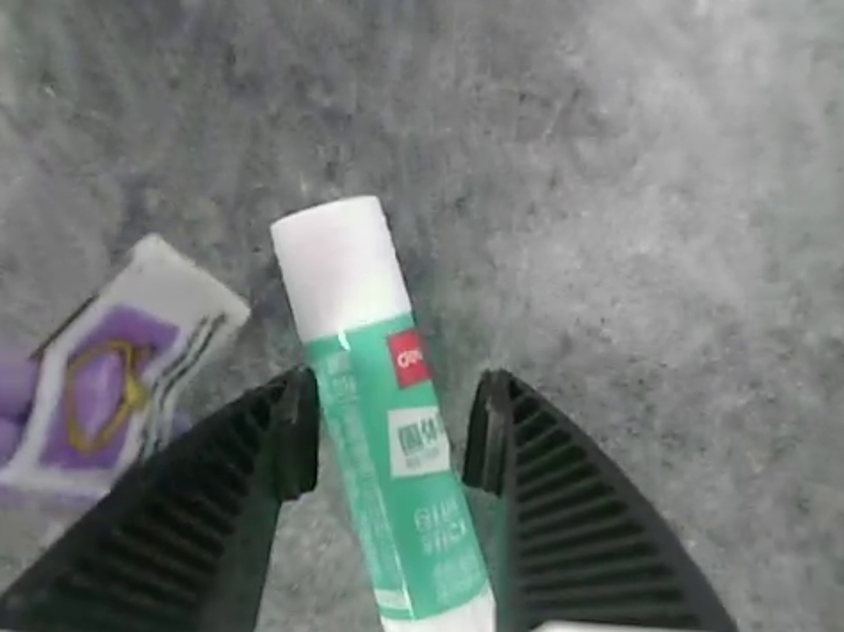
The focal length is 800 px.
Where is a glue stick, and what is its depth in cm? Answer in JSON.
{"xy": [364, 374], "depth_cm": 13.1}
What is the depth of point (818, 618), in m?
0.142
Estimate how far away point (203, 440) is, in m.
0.109
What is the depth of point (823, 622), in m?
0.142
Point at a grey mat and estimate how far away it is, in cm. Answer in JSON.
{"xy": [652, 105], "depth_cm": 14.9}
